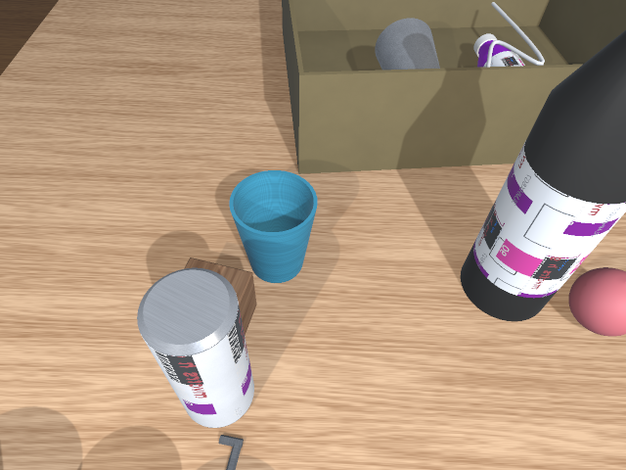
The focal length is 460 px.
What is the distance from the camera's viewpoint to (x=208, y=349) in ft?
0.77

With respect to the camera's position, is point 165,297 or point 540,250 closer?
point 165,297

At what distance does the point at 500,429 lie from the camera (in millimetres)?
338

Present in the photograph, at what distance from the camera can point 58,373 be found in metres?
0.35

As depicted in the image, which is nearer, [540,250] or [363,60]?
[540,250]

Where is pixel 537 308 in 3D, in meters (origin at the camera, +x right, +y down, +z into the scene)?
(0.187, 0.061, 0.381)

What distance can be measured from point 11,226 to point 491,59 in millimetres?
568

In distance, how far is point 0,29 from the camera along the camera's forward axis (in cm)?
184.3

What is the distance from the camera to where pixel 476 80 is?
0.42 meters

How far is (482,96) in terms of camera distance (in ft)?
1.44

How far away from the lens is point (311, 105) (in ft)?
1.41

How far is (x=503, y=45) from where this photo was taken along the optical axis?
57.0cm

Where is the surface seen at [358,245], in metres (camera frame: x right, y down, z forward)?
(0.044, 0.010, 0.439)

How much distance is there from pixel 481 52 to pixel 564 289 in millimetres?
338

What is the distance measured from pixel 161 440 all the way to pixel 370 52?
54.9 centimetres

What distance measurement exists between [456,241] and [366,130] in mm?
141

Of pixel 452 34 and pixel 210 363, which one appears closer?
pixel 210 363
